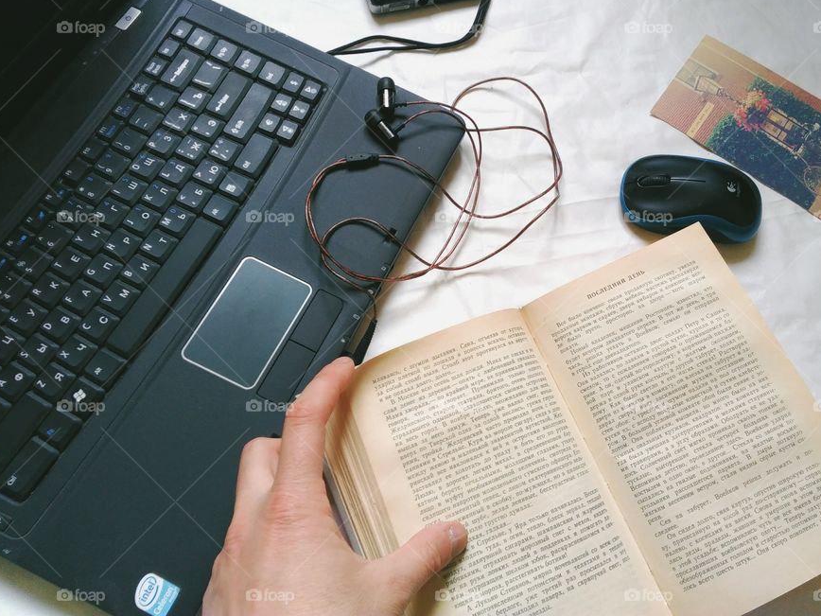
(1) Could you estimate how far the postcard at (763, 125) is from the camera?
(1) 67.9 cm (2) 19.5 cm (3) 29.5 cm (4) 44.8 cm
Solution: 1
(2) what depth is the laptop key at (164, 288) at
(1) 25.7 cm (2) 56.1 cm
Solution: 2
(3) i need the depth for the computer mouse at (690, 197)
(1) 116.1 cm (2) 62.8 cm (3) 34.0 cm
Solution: 2
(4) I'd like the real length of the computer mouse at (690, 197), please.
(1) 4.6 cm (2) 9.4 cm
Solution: 2
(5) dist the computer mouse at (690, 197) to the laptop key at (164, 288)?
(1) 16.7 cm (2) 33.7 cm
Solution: 2
